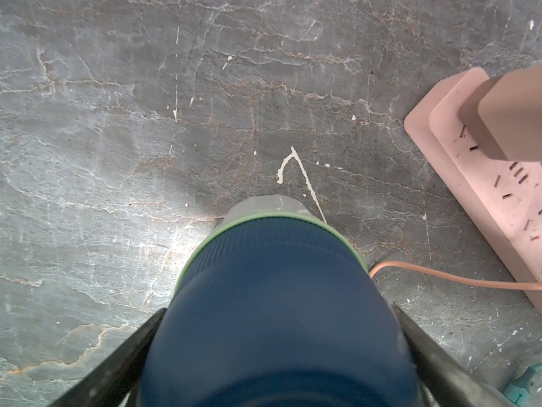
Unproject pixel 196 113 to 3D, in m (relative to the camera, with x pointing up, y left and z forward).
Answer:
(0.053, 0.046, 0.141)

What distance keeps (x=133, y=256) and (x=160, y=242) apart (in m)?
0.02

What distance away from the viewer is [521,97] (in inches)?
4.02

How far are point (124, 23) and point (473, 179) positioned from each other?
229 millimetres

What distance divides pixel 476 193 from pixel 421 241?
49 millimetres

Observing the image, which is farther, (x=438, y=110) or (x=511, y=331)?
(x=511, y=331)

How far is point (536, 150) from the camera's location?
110 mm

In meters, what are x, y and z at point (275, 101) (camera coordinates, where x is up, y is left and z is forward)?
(0.061, -0.003, 0.144)

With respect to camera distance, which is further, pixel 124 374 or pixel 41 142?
pixel 41 142

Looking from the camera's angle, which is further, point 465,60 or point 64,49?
point 465,60

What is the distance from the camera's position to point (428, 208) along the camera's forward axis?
172 mm

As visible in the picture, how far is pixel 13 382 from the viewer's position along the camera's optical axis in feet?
0.57

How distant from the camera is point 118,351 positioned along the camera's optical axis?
0.218 feet

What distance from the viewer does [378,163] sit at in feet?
0.52

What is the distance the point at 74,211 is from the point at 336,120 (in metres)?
0.18

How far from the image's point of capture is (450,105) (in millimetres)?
129

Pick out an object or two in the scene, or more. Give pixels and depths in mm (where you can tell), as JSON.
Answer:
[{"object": "tan plug block", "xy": [535, 116], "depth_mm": 99}, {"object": "blue grinder", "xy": [281, 267]}, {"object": "pink power strip", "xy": [517, 225], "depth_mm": 152}, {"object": "thin pink cord", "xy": [464, 282]}]

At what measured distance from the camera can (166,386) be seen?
2.24 inches
